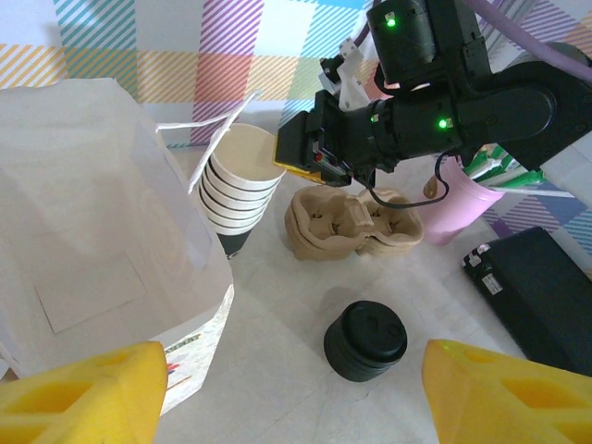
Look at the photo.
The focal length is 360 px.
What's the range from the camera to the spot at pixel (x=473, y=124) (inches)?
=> About 10.2 inches.
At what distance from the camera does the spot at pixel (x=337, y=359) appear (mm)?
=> It's roughly 469 millimetres from the lens.
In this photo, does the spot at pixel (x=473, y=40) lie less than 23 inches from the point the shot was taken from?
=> Yes
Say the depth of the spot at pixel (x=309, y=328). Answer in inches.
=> Maybe 20.0 inches.
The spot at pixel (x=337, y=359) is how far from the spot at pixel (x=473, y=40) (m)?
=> approx 0.379 metres
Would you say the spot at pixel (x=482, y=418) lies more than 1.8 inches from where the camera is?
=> Yes
